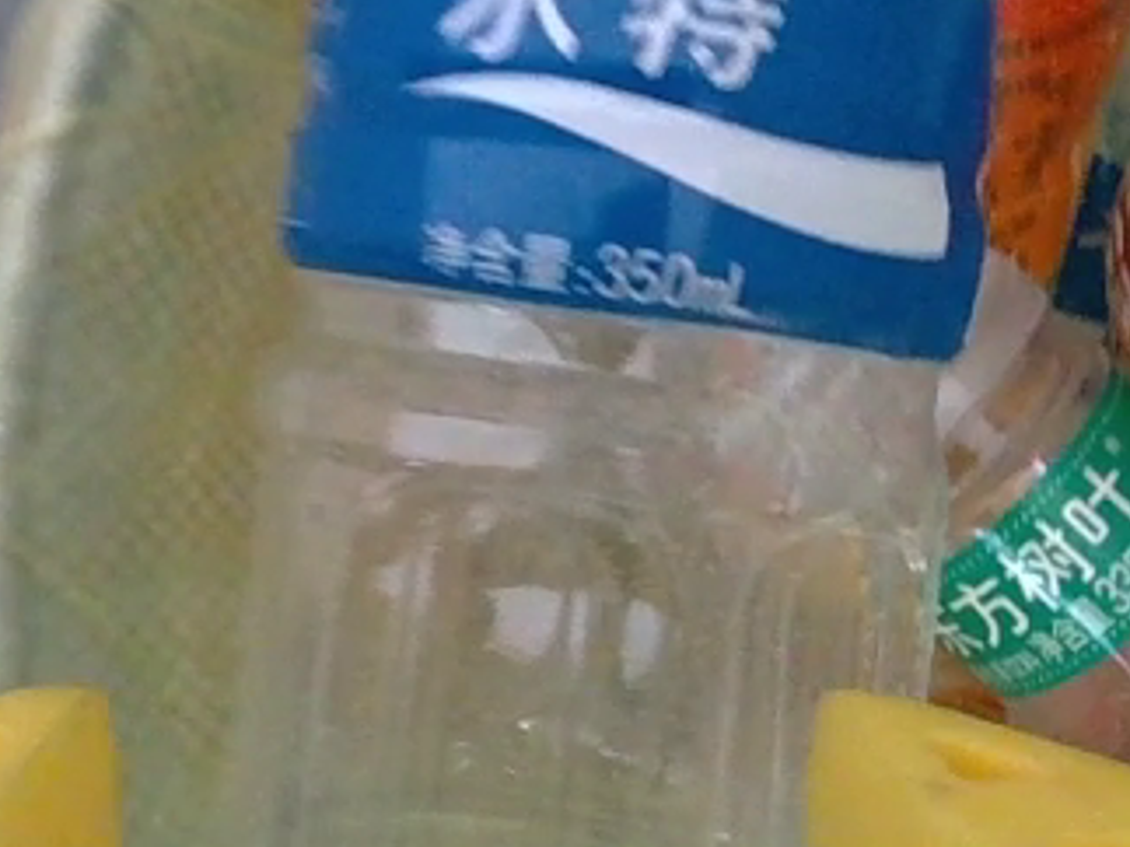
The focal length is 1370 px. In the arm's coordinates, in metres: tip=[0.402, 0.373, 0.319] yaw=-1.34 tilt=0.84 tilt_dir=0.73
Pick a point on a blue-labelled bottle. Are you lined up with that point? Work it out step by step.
Blue-labelled bottle: at (634, 229)
Spot straight below the gripper: (595, 724)
Error right in the image: about 0.011 m
Error up in the image: about 0.038 m
Image right, in the arm's axes = (cos(yaw), sin(yaw)) = (cos(-1.34), sin(-1.34)) = (0.229, -0.973)
Image up, in the arm's axes = (-sin(yaw), cos(yaw)) = (0.973, 0.229)
Move = error right * image right + error up * image up = 0.011 * (0.229, -0.973) + 0.038 * (0.973, 0.229) = (0.039, -0.002) m
New position = tip + move = (0.402, 0.373) + (0.039, -0.002) = (0.441, 0.371) m
Length of the move = sqrt(0.039^2 + (-0.002)^2) = 0.039 m
Lined up (within 0.02 m)? 0.039 >= 0.02, so no
